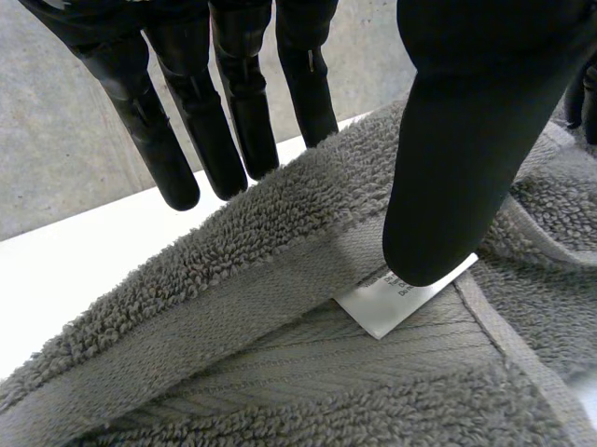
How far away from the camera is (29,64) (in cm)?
49.4

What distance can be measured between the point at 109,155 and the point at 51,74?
0.131 meters

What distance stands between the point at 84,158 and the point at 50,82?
0.366ft

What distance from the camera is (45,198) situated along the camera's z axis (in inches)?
20.96

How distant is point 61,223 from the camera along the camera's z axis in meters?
0.533

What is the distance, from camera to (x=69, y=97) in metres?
0.529

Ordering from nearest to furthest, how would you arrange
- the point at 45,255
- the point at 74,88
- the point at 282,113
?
the point at 45,255
the point at 74,88
the point at 282,113

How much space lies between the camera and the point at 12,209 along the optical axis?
0.511 metres

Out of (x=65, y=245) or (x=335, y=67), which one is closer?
(x=65, y=245)

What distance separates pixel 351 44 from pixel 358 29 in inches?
1.73

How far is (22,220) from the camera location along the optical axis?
520mm

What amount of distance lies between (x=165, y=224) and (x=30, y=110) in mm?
264

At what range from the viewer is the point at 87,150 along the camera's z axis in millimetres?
556

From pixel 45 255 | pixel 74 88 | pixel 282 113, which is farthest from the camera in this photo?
pixel 282 113

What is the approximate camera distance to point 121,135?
1.914 feet

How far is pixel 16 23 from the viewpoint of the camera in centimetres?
47.8

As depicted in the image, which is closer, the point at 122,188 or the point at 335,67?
the point at 122,188

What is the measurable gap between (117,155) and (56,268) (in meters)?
0.250

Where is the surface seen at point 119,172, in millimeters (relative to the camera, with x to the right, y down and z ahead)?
(-292, -88, 592)

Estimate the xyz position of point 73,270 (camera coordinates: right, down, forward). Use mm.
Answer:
(-238, 46, 383)

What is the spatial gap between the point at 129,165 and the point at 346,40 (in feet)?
1.870

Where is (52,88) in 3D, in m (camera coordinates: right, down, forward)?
(-0.350, -0.197, 0.514)
